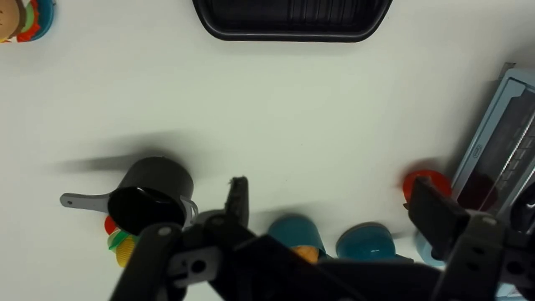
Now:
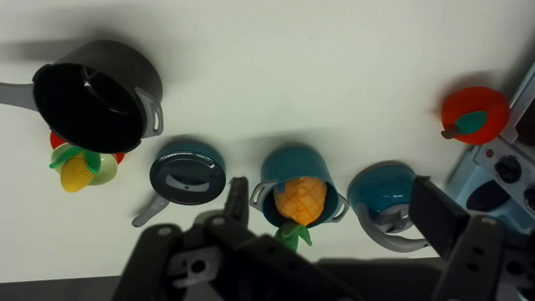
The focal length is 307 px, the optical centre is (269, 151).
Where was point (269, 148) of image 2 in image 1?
[272, 218]
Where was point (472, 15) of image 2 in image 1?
[416, 124]
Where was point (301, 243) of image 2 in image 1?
hidden
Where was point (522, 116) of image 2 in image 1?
[461, 192]
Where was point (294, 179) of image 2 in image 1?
[294, 246]
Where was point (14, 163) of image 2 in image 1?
[70, 240]
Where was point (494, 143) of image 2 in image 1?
hidden
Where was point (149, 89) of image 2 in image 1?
[186, 193]
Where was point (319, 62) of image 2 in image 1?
[308, 159]
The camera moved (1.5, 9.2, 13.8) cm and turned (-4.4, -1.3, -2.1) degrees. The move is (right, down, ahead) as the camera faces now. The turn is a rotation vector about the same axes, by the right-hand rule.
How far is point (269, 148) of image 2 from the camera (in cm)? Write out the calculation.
Match in image 1: (272, 218)
Lens distortion: small
Without the rotation = (272, 218) rotated by (4.4, 1.3, 2.1) degrees = (277, 194)
Parallax in y = 194 - 148 = 46 px
Pixels from centre = 194 - 151 = 43 px
Depth = (focal length · move down - pixels from centre · move ahead) / parallax = (307 · 9.2 - 43 · 13.8) / 46 = (2824.4 - 593.4) / 46 = 2231 / 46 = 48.5 cm
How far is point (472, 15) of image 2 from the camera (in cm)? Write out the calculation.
Match in image 1: (416, 124)
Lens distortion: small
Without the rotation = (416, 124) rotated by (4.4, 1.3, 2.1) degrees = (427, 105)
Parallax in y = 105 - 15 = 90 px
Pixels from centre = 105 - 151 = -46 px
Depth = (focal length · move down - pixels from centre · move ahead) / parallax = (307 · 9.2 - (-46) · 13.8) / 90 = (2824.4 - (-634.8)) / 90 = 3459.2 / 90 = 38.4 cm
